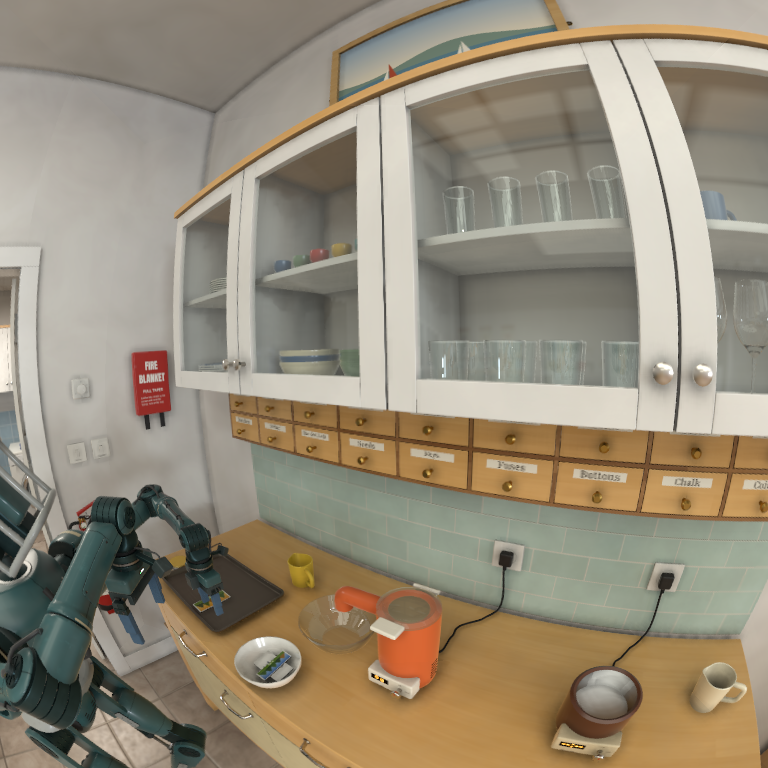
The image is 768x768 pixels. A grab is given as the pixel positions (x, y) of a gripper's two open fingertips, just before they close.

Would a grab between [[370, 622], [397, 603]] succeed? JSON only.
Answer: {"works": true}

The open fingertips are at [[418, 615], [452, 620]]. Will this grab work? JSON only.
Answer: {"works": true}

